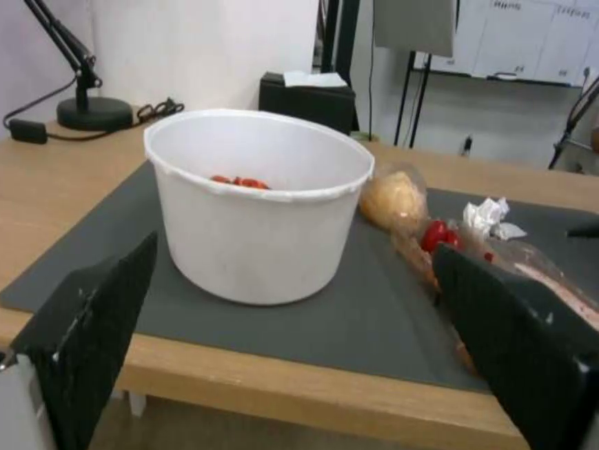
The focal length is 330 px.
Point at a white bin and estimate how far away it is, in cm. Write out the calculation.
Position in the image: (251, 246)
Opposite edges: (158, 186), (348, 228)
Apparent span = sqrt((348 - 158)^2 + (228 - 186)^2) = 195 px
Real span: about 16.7 cm
Depth = focal length * real span / apparent span = 330 * 16.7 / 195 = 28.3 cm
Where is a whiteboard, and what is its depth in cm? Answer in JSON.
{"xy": [535, 40], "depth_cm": 244.4}
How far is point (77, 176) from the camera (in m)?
0.461
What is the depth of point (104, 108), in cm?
65.9
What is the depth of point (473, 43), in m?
2.474
